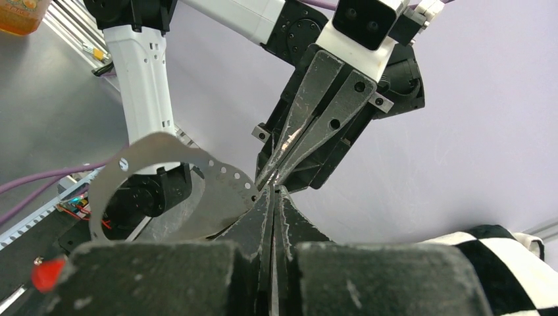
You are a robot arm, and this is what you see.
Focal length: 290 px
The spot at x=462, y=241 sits 64.5 centimeters from the camera.
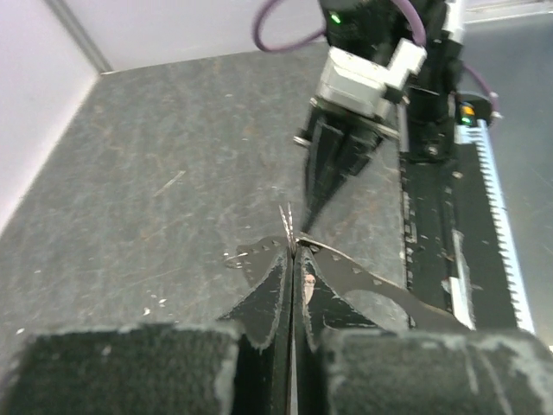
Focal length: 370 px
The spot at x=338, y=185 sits 34.9 centimeters from the camera.
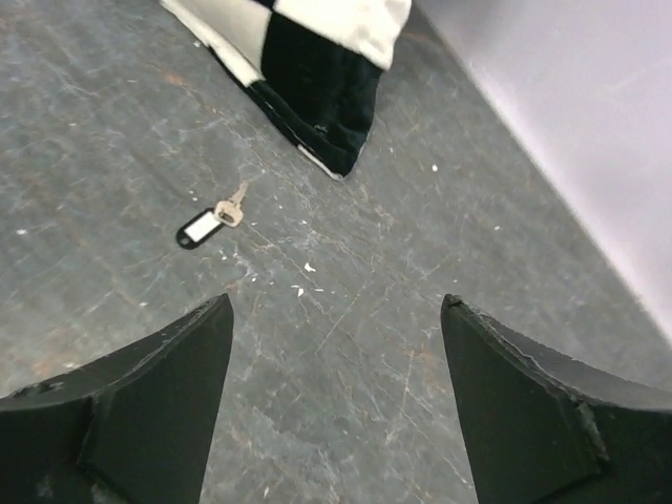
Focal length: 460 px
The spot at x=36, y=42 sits 41.2 centimeters from the camera.
